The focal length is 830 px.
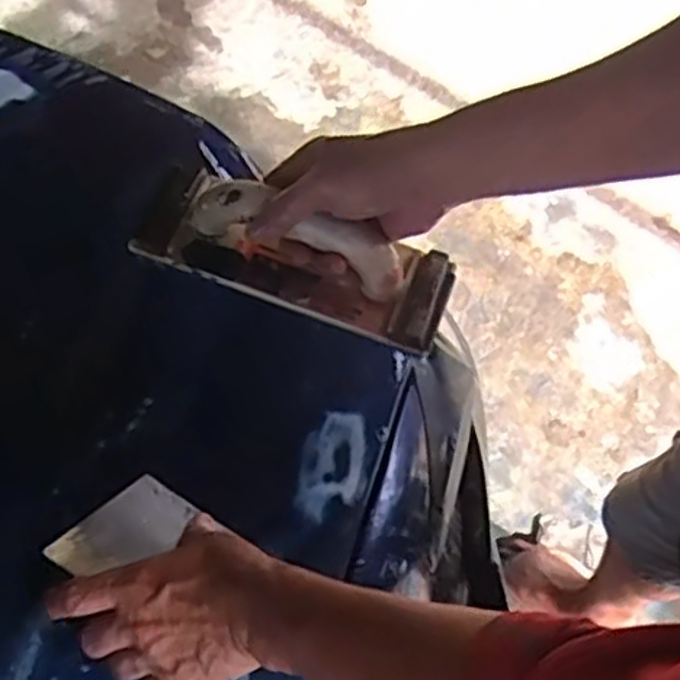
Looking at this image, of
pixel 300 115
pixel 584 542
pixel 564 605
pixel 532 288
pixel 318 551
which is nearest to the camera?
pixel 318 551

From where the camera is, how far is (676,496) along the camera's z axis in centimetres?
76.1

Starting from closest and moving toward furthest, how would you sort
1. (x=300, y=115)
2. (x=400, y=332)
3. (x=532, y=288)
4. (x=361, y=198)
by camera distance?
(x=361, y=198) < (x=400, y=332) < (x=532, y=288) < (x=300, y=115)

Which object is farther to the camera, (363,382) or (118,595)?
(363,382)

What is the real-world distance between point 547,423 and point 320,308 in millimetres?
1554

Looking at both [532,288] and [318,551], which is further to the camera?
[532,288]

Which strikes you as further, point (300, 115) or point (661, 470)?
point (300, 115)

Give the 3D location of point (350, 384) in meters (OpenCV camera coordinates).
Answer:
(0.010, 0.040, 0.750)

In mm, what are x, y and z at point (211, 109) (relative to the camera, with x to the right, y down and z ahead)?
(-405, -724, 2578)

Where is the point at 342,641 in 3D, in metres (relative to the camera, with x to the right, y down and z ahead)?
(0.001, 0.156, 0.429)

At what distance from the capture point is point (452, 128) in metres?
0.491

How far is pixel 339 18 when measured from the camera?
2749 millimetres

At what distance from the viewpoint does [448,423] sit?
31.71 inches

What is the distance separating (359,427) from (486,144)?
0.979ft

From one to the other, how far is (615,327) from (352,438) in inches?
64.93

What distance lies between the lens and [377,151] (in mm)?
499

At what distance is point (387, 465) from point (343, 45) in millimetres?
2224

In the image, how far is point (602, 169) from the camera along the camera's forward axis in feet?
1.631

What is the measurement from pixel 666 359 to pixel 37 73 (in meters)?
1.745

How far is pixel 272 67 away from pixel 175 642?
237.9 cm

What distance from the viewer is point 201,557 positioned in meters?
0.518

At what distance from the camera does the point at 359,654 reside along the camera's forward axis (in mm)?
418

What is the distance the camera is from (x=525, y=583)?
4.283ft
